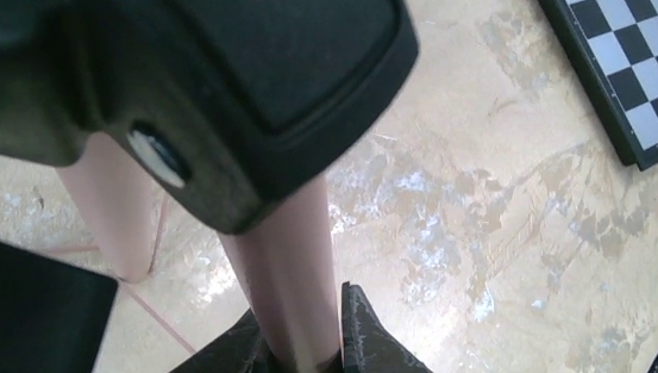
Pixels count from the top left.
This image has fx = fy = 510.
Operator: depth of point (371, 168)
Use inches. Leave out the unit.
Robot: 14.3
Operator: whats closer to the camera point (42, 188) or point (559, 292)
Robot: point (42, 188)
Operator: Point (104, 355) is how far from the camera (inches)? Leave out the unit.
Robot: 10.9
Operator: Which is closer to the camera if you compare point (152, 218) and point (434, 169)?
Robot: point (152, 218)
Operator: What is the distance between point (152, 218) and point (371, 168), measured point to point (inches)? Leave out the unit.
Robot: 5.9
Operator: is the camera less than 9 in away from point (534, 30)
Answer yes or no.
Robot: no
